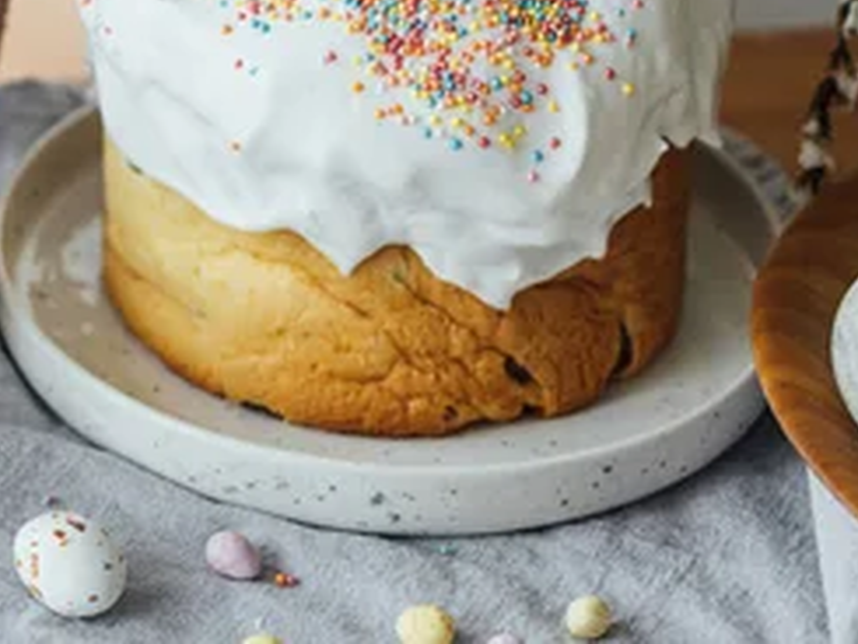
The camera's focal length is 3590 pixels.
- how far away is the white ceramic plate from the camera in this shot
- 874 millimetres
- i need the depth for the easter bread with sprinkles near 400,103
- 865 millimetres
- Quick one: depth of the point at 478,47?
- 872 millimetres
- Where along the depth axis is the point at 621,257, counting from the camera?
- 899 millimetres
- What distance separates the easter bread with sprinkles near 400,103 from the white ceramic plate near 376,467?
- 90 millimetres
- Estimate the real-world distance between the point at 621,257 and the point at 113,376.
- 133 millimetres
